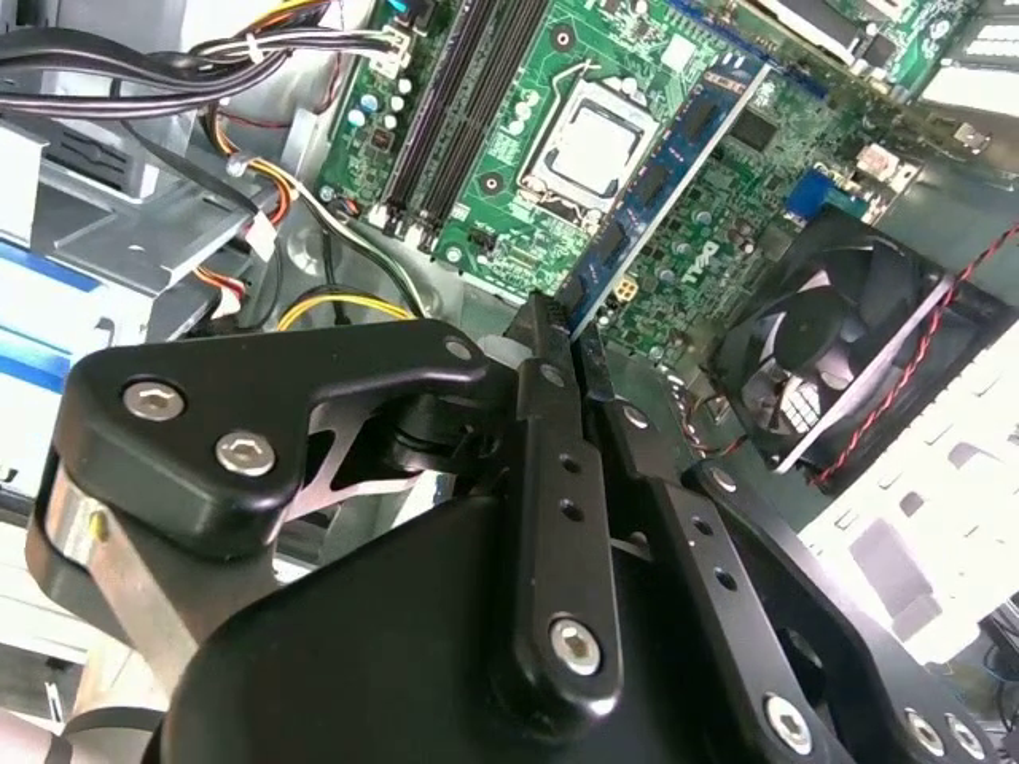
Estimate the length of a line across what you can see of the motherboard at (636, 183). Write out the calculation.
Physical size ~ 28.5 cm
Edge pixels: (320, 183), (908, 183)
Size in the image = 908 - 320 = 588 px
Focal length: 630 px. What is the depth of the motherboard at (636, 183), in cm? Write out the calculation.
Distance = focal length * physical size / size in the image = 630 * 28.5 / 588 = 30.5 cm
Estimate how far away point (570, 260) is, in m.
0.345
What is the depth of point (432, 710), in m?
0.060
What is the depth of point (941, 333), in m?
0.209
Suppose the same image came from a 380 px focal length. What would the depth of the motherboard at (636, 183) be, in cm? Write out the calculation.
Distance = focal length * physical size / size in the image = 380 * 28.5 / 588 = 18.4 cm
